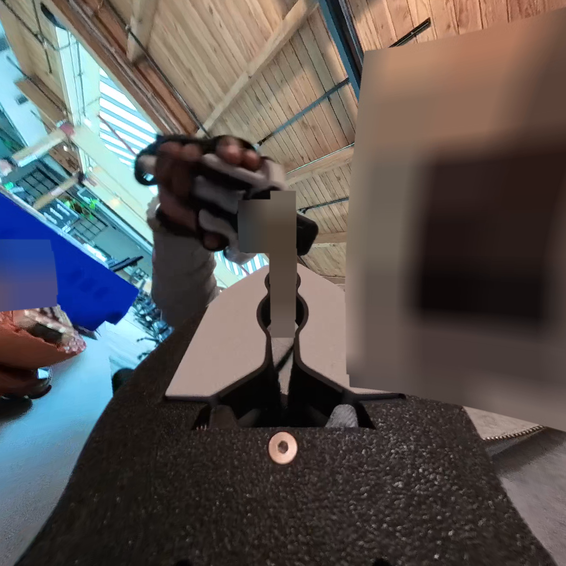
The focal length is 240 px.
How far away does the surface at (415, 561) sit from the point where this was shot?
It's 0.036m away.

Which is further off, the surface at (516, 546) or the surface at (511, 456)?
The surface at (511, 456) sits farther back.

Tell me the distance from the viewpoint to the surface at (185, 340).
Its depth is about 0.080m.

